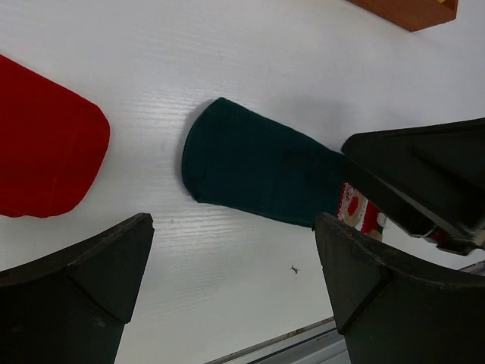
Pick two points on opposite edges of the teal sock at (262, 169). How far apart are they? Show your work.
Physical size ~ 8.2 cm
Endpoints: (252, 213), (274, 121)
Size in the image = sqrt((274 - 252)**2 + (213 - 121)**2) = 95 px
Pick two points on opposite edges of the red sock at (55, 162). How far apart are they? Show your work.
Physical size ~ 7.9 cm
Endpoints: (55, 83), (55, 215)
Size in the image = 215 - 83 = 132 px
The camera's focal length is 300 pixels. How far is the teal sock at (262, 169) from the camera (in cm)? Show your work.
Distance from the camera = focal length * physical size / size in the image = 300 * 8.2 / 95 = 25.9 cm
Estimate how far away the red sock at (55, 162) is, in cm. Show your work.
Distance from the camera = focal length * physical size / size in the image = 300 * 7.9 / 132 = 18.0 cm
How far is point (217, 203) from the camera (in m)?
0.242
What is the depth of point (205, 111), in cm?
22.4
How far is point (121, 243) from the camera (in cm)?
11.4
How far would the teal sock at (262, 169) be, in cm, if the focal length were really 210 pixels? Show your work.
Distance from the camera = focal length * physical size / size in the image = 210 * 8.2 / 95 = 18.1 cm
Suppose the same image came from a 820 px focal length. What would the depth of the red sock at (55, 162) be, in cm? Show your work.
Distance from the camera = focal length * physical size / size in the image = 820 * 7.9 / 132 = 49.1 cm
